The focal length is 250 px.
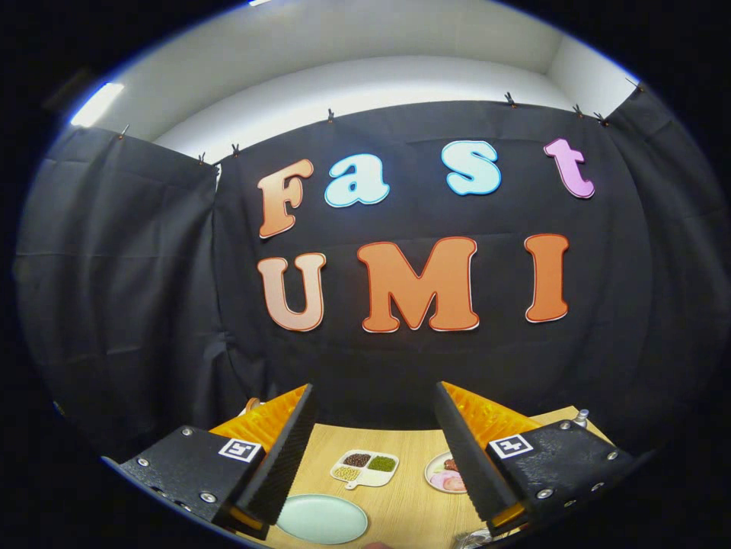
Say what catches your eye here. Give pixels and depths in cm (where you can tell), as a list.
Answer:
- round dish (444, 474)
- small divided dish (364, 467): 46.8 cm
- pale green plate (322, 518)
- wooden counter (407, 507)

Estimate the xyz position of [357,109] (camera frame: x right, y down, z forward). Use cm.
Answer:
(-4.5, -83.9, 87.3)

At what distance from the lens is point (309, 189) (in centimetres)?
87.6

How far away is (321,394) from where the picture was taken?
0.855 m

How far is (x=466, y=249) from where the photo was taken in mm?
688

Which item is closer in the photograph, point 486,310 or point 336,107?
point 486,310

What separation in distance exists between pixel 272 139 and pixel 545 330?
1409 millimetres

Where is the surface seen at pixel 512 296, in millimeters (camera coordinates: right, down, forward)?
(433, 73, 646)

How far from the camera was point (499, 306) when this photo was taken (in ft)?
2.159

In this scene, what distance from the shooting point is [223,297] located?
100.6 cm

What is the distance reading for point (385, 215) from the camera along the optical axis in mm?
775

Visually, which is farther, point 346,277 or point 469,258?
point 346,277

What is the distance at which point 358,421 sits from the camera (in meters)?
0.803

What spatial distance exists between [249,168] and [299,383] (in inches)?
43.84

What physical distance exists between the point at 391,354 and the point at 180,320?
866 millimetres

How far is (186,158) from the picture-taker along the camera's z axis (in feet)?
2.925

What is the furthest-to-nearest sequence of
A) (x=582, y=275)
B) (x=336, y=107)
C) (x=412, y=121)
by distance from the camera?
1. (x=336, y=107)
2. (x=412, y=121)
3. (x=582, y=275)

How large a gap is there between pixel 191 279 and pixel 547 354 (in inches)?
55.26
